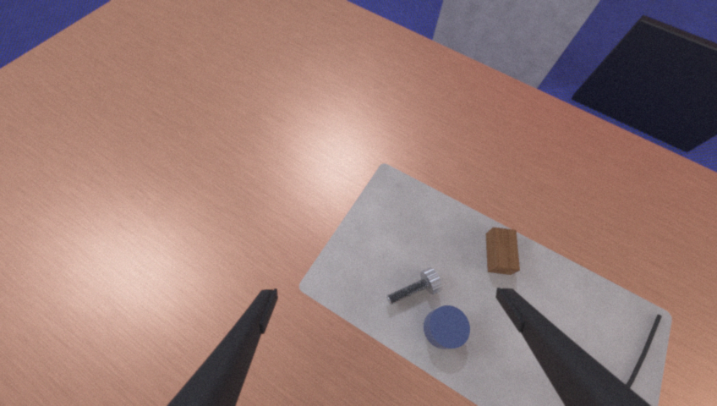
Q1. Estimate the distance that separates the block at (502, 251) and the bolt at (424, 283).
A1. 0.101 m

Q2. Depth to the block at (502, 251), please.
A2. 0.382 m

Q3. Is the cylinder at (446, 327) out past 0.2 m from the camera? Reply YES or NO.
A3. YES

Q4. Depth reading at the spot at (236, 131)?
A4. 0.470 m

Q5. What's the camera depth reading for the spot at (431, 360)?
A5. 0.352 m

